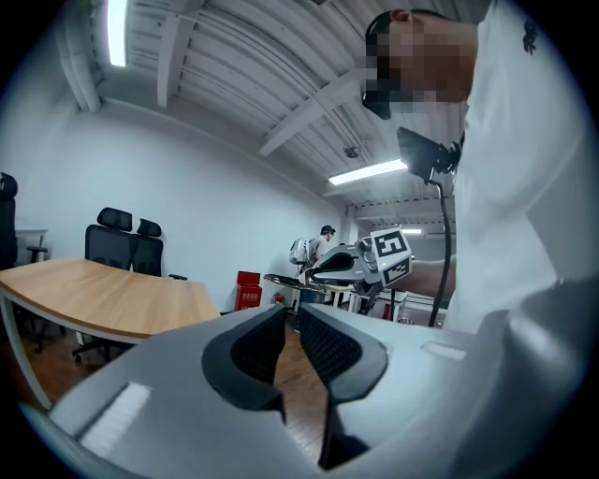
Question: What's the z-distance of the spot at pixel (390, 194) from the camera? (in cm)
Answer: Around 248.5cm

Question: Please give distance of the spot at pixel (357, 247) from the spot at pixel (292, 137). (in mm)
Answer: Around 1873mm

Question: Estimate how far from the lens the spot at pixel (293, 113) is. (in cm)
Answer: Around 120.0cm

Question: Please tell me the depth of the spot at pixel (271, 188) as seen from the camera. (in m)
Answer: Around 1.906m

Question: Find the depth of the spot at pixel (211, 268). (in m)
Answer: Around 1.440m

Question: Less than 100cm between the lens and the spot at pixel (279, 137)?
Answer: Nope

